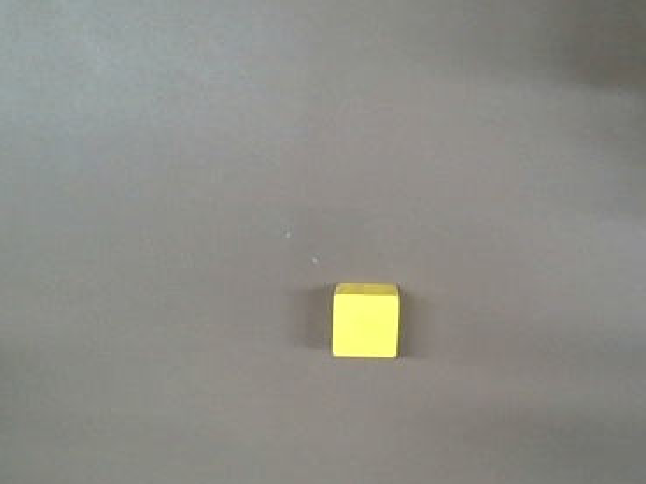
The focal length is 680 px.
What's the yellow block's width? (in mm) A rough figure will do.
50

What's the z-distance of the yellow block from the camera? (in mm) A rough figure will do.
521

